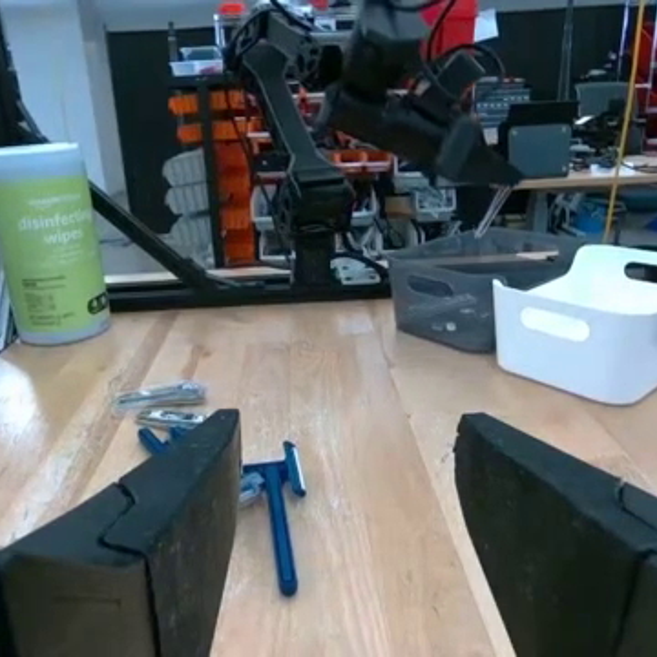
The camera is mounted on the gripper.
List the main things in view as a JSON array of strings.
["disinfecting wipes container", "blue razors", "nail clippers", "white bin", "grey bin", "black robot arm", "wooden table", "black gripper fingers", "orange storage bins"]
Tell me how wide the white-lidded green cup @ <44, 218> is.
0.099m
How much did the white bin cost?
Can't tell from the photo
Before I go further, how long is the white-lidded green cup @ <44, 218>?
0.210m
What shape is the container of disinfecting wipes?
A cylinder
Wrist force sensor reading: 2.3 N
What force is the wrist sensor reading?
The wrist force sensor reads 2.3 N.
